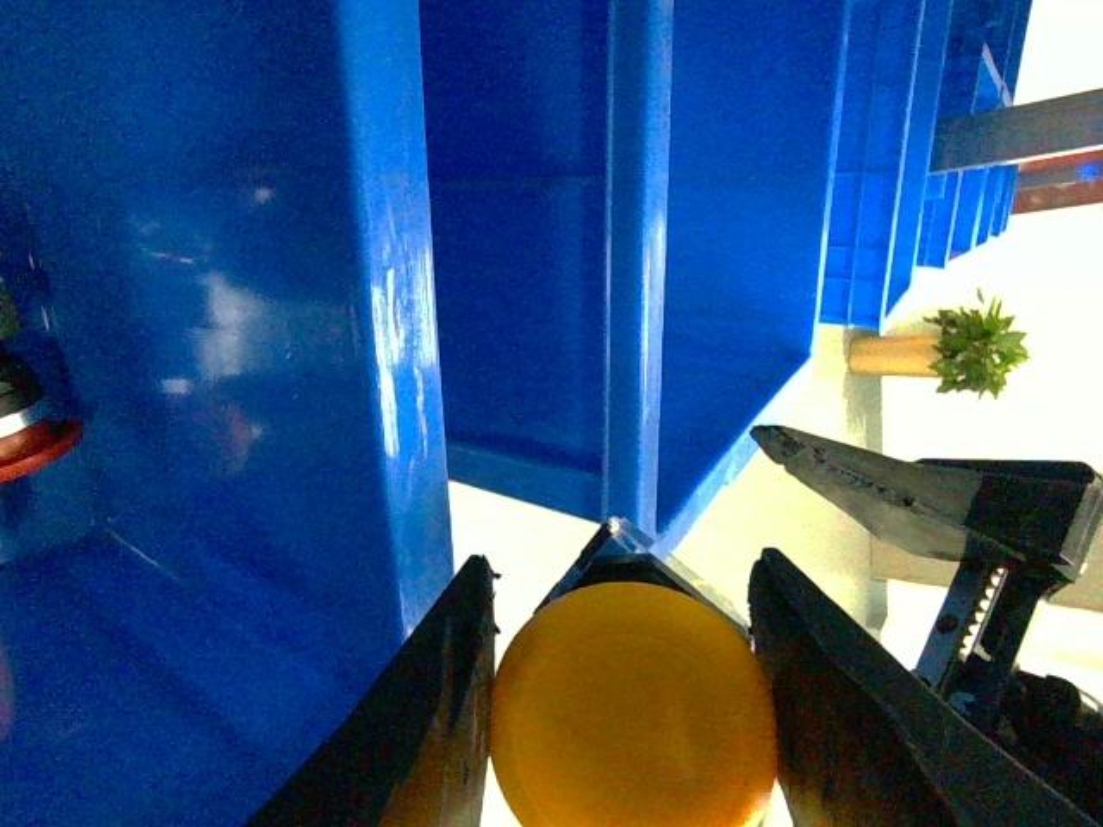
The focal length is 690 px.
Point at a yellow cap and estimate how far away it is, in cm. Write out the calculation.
Pixel: (629, 724)
Edge pixels: (493, 704), (771, 704)
Apparent size = 771 - 493 = 278 px
Physical size ≈ 3.4 cm
Depth = focal length × physical size / apparent size = 690 × 3.4 / 278 = 8.4 cm
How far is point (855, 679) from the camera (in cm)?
7.1
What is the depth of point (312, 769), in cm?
6.2
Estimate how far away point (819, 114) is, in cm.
46.5
